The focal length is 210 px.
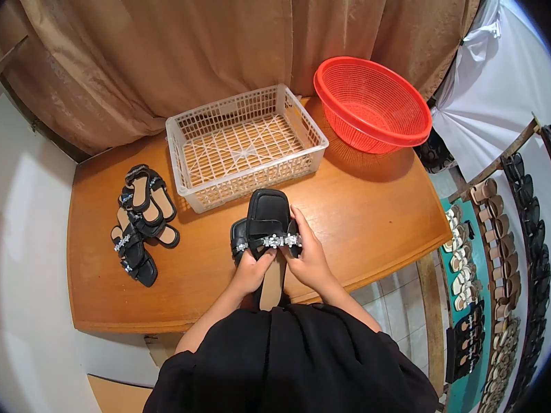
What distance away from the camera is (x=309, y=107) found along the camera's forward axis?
82.0cm

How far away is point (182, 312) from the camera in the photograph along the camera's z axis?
1.721 feet

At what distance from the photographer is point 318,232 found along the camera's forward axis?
62.3cm

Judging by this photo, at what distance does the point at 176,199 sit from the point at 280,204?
429 mm

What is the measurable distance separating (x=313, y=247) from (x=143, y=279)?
534 millimetres

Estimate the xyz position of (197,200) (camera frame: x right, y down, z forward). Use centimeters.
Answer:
(-22.5, -1.6, 58.3)

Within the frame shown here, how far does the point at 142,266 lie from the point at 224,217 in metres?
0.305

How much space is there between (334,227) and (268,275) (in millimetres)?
328

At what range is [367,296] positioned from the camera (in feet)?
3.949

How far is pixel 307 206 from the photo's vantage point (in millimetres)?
655

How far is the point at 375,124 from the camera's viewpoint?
804 millimetres

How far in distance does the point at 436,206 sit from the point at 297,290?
63.7 centimetres

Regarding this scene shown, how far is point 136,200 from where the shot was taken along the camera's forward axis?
544 millimetres

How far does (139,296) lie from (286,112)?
0.829 metres

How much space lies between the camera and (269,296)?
374 millimetres

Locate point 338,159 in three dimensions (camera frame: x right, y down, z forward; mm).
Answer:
(226, -166, 726)

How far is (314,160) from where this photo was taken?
64.6 cm

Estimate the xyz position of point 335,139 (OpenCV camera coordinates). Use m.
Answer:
(0.230, -0.253, 0.760)
